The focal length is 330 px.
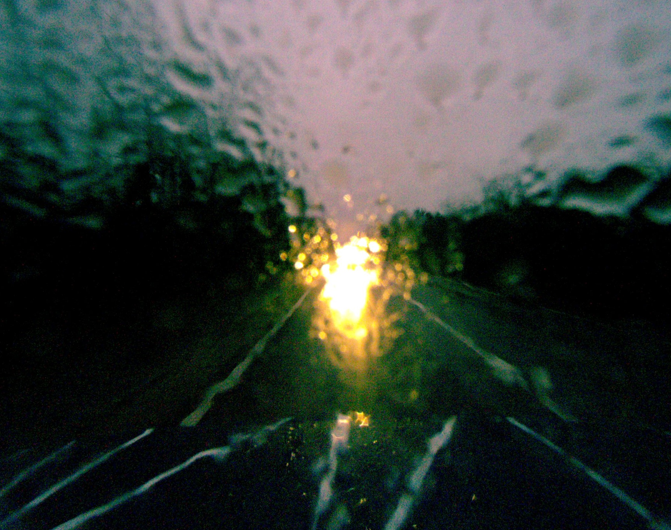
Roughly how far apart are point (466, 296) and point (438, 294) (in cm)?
95

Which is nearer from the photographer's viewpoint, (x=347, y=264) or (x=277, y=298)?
(x=277, y=298)

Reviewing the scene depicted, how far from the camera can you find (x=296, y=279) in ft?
70.5

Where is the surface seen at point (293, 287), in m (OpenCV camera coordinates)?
(-2.12, 1.16, 16.60)

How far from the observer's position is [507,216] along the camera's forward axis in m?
39.4

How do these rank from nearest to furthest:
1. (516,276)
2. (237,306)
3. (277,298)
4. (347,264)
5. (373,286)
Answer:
(237,306) < (277,298) < (373,286) < (516,276) < (347,264)

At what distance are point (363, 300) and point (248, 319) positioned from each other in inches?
142

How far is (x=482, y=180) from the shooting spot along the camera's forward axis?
7740 centimetres

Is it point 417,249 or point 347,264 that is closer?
point 347,264

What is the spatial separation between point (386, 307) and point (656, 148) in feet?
71.1

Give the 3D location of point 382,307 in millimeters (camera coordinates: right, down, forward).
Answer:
(1339, 1212, 9288)

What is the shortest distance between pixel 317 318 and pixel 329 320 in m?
0.44

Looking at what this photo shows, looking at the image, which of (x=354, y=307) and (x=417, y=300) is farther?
(x=417, y=300)

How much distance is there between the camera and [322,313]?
8.73m

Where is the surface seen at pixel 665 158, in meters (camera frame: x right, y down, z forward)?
(19.67, -6.31, 18.66)

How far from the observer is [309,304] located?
10.2 metres

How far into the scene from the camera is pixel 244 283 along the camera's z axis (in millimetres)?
19073

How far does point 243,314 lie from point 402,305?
189 inches

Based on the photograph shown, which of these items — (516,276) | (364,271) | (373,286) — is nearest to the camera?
(373,286)

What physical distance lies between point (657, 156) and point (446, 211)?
14.6m

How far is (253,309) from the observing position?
35.5 feet

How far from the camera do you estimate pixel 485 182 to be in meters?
75.5

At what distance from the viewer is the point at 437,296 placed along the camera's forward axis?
11.3 metres
